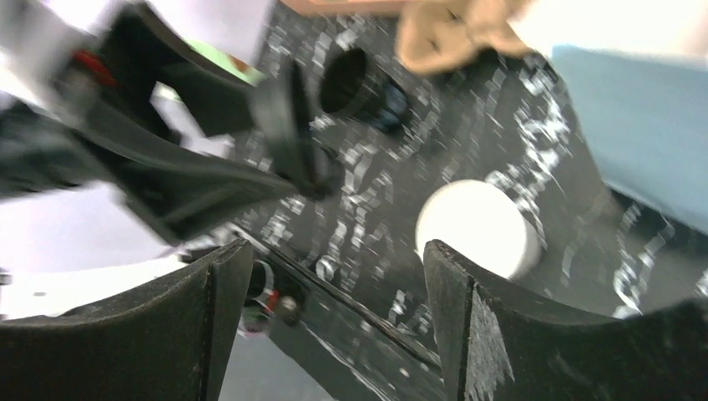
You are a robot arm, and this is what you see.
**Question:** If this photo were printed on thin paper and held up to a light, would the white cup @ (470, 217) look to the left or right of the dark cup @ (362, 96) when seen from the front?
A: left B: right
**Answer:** B

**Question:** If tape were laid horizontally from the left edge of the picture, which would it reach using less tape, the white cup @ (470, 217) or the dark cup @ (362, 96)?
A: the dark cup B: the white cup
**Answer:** A

